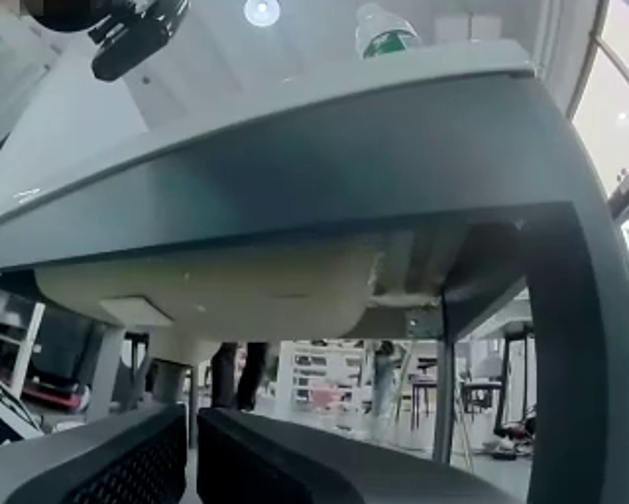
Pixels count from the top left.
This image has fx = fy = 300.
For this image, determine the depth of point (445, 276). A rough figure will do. The estimated depth of point (445, 276) from the camera is 38 cm.
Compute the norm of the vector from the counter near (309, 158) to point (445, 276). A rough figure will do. Measured point to point, the counter near (309, 158) and point (445, 276) are 29 cm apart.
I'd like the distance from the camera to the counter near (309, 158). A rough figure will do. Looking through the camera, the counter near (309, 158) is about 14 cm away.
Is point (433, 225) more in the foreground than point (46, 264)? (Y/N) Y
